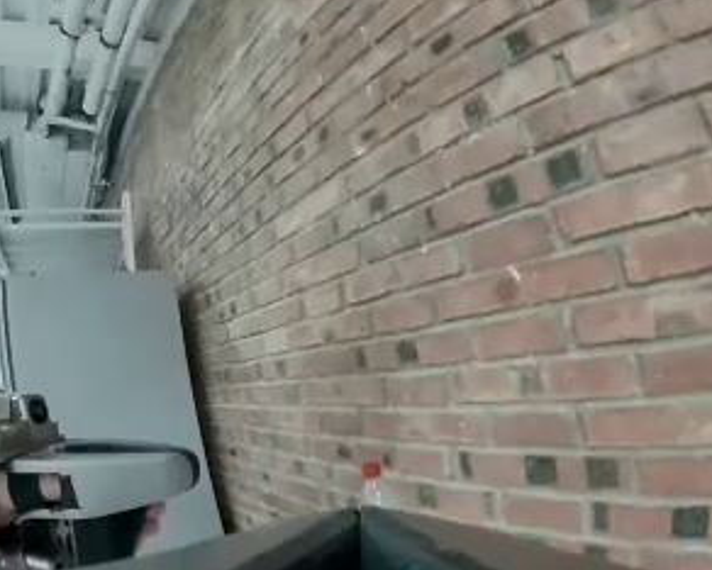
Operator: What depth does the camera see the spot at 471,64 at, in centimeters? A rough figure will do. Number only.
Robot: 46
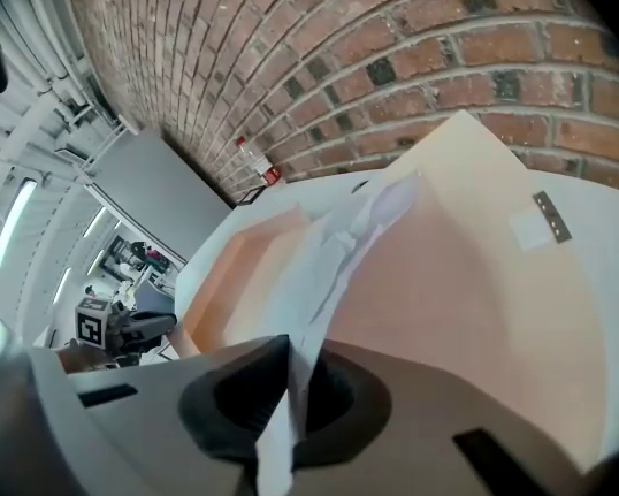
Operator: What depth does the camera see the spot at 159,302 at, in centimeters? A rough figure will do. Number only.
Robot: 108
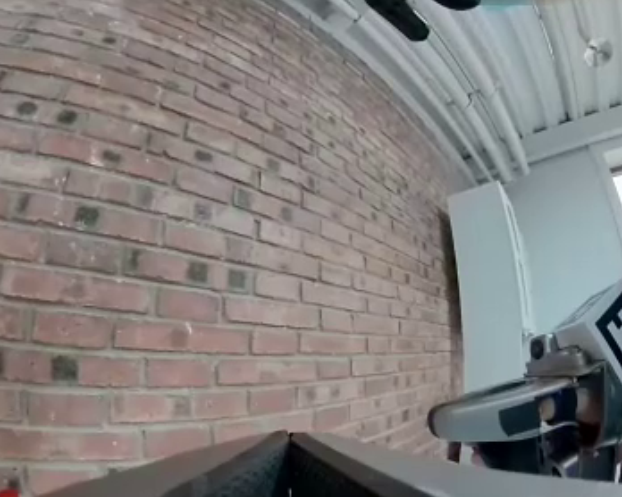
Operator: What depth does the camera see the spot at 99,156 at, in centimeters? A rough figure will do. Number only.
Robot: 39
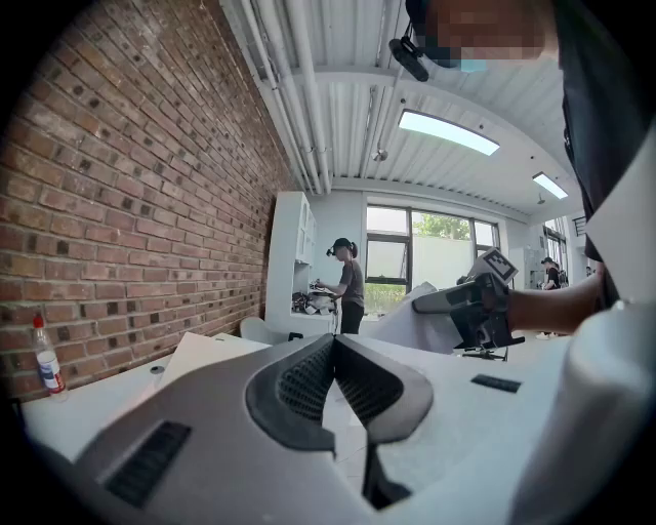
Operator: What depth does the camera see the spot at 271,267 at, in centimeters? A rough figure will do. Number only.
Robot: 137
